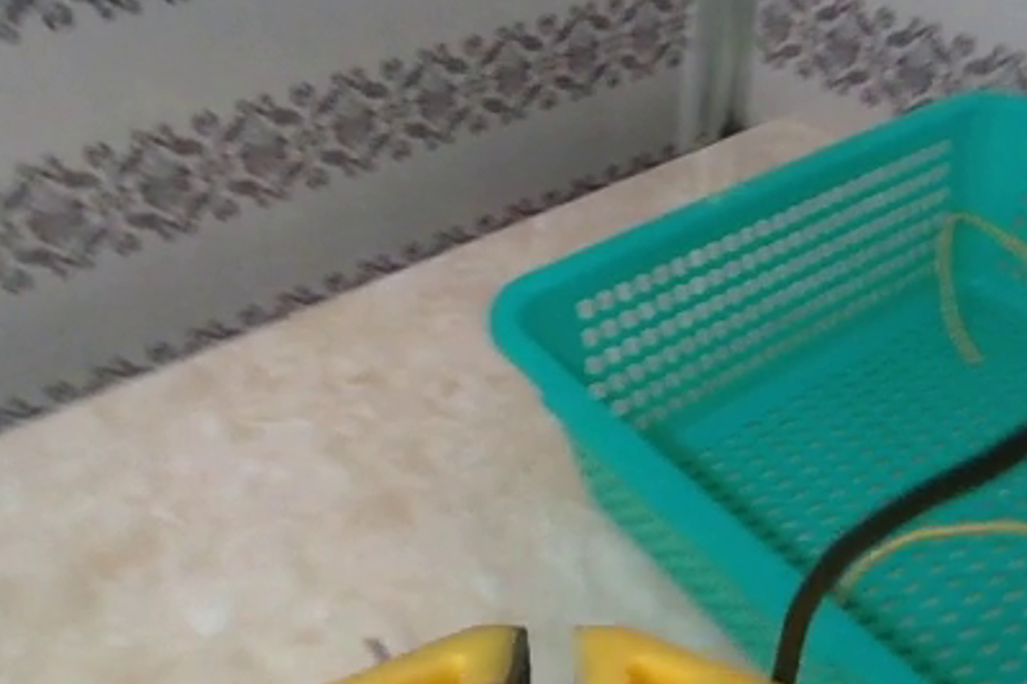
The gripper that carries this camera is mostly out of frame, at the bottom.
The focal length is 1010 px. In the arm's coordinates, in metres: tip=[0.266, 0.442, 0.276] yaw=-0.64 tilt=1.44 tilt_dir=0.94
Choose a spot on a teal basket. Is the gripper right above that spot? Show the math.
Teal basket: pixel (751, 372)
Spot straight below the gripper: below the image
Offset right in the image ~ 0.096 m
Offset up in the image ~ 0.341 m
Image right, in the arm's axes = (cos(yaw), sin(yaw)) = (cos(-0.64), sin(-0.64)) = (0.802, -0.597)
Image up, in the arm's axes = (-sin(yaw), cos(yaw)) = (0.597, 0.802)
Move = offset right * image right + offset up * image up = 0.096 * (0.802, -0.597) + 0.341 * (0.597, 0.802) = (0.281, 0.216) m
Target = tip + move = (0.266, 0.442) + (0.281, 0.216) = (0.547, 0.658) m
Distance to move = sqrt(0.281**2 + 0.216**2) = 0.354 m
Lined up (within 0.02 m)? 0.354 >= 0.02, so no
